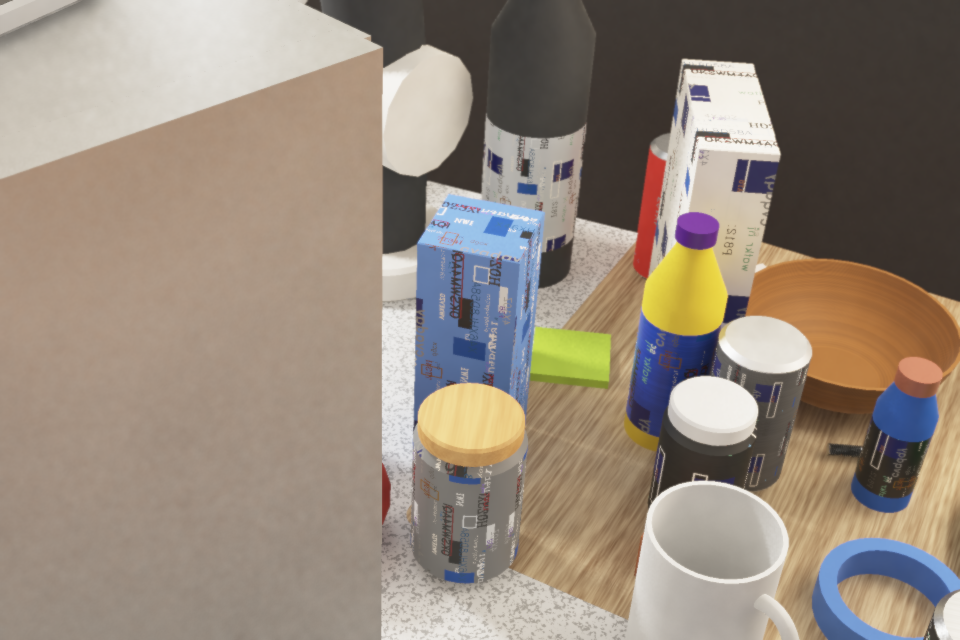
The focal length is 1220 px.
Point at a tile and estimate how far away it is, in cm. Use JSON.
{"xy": [570, 357], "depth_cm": 103.0}
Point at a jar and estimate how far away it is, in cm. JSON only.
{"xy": [467, 482], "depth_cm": 77.0}
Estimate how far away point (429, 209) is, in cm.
116.3
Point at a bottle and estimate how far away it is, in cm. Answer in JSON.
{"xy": [676, 325], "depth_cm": 88.0}
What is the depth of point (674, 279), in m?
0.872
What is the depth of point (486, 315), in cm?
82.7
